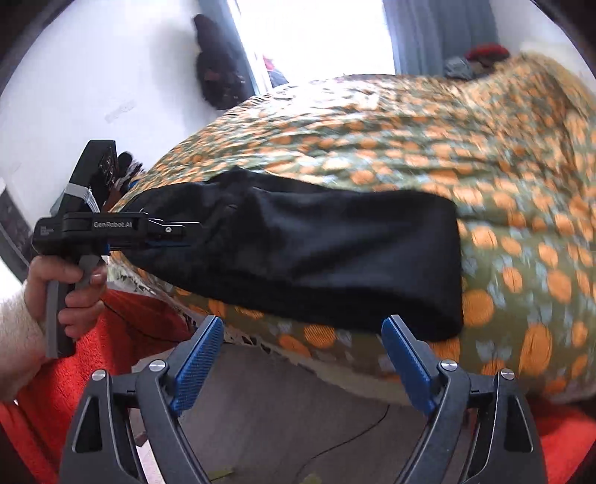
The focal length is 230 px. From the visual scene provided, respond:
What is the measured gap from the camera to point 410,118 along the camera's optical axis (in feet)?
1.595

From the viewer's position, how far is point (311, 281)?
189mm

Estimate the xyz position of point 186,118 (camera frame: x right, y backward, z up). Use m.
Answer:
(-1.199, -1.854, 1.444)

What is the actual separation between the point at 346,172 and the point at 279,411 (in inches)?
22.44

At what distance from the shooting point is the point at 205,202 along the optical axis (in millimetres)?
329

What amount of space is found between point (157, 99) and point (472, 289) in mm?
2515

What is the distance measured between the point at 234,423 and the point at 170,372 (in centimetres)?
61.0

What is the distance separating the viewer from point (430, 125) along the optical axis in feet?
1.447

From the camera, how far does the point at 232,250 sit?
0.788 feet

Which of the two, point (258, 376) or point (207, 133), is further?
point (207, 133)

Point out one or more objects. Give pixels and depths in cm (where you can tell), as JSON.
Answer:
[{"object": "orange-red rug", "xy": [123, 335]}, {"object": "pants", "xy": [317, 260], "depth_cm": 20.3}, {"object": "bright window", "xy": [317, 37]}, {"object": "bedspread", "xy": [502, 185]}, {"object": "thin dark cable", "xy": [354, 438]}]

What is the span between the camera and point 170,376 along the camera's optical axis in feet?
0.207

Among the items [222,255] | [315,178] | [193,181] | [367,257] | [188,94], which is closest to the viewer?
[367,257]

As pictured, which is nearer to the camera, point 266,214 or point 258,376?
point 266,214

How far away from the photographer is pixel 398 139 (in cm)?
41.0

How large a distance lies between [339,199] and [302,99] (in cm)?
90.5

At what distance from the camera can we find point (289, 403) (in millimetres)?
505

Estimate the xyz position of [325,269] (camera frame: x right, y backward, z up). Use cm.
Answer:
(2.0, -19.3, -1.2)
